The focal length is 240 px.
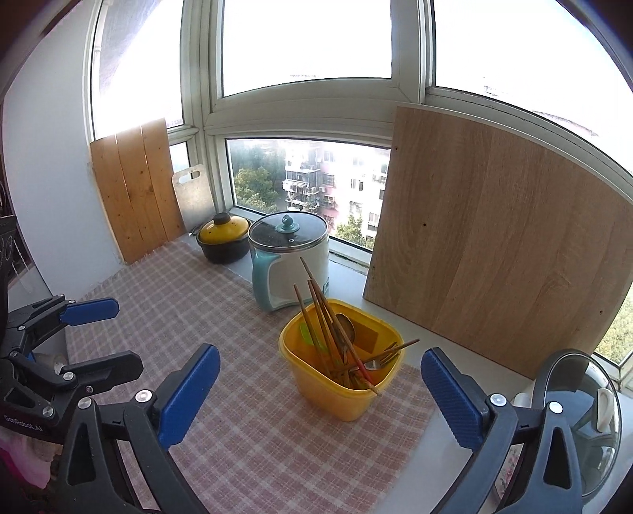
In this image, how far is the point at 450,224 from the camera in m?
0.37

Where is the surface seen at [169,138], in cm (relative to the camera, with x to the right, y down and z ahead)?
(-51.0, -47.0, 62.1)

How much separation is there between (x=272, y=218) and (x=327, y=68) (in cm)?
38.2

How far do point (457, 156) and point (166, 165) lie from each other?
2.708 feet

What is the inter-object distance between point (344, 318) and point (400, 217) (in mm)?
222

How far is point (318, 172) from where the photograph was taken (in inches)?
24.43

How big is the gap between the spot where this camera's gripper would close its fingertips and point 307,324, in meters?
0.19

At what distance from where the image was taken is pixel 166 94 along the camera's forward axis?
1.797 ft

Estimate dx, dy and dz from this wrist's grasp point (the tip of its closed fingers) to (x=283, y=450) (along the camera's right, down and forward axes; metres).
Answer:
(-0.052, 0.221, 0.159)

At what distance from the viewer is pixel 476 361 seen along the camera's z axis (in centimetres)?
39.5

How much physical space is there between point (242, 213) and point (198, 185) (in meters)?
0.21

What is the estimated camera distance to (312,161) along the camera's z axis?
60.9 cm

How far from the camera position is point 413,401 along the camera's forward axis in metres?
0.34

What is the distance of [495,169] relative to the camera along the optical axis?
0.28 metres

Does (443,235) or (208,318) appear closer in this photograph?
(443,235)

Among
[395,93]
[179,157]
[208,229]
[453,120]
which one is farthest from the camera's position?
[179,157]

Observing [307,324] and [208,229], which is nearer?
[307,324]

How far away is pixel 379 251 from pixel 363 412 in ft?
0.99

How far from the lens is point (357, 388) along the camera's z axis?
334mm

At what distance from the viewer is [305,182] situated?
0.67 metres

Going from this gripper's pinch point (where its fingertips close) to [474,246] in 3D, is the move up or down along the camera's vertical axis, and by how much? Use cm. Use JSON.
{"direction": "up", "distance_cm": 8.5}

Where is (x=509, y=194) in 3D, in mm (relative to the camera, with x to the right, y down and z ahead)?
(302, -127, 282)

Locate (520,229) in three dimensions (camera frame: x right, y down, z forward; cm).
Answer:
(32.7, -7.3, 28.8)

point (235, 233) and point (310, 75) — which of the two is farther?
point (235, 233)

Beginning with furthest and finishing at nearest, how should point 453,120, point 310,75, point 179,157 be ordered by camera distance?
point 179,157, point 310,75, point 453,120

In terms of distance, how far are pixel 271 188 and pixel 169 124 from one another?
475mm

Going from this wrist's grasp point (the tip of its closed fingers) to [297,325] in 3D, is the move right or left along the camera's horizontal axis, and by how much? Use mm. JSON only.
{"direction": "left", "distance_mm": 29}
